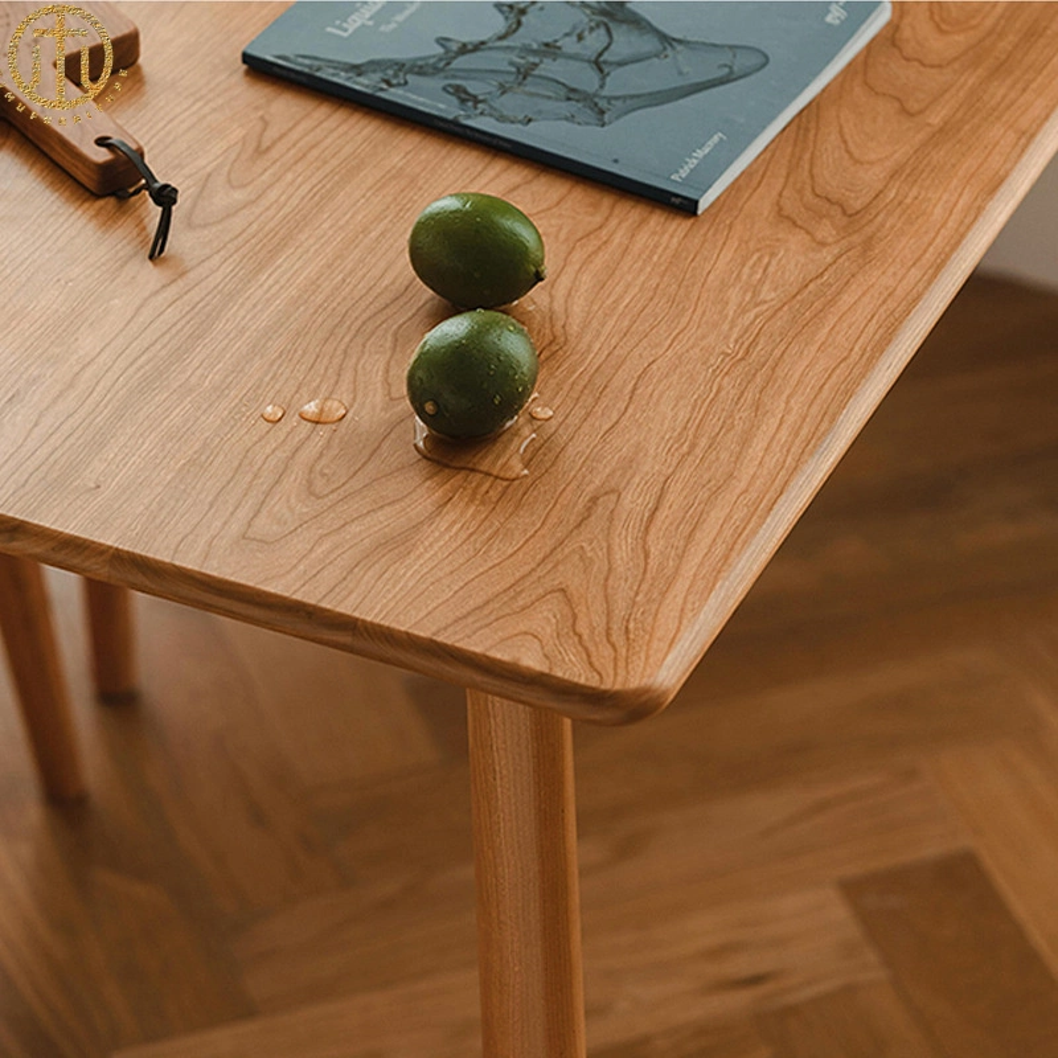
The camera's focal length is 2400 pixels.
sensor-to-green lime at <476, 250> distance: 45.0 inches
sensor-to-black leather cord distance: 47.5 inches
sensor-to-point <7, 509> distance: 41.8 inches
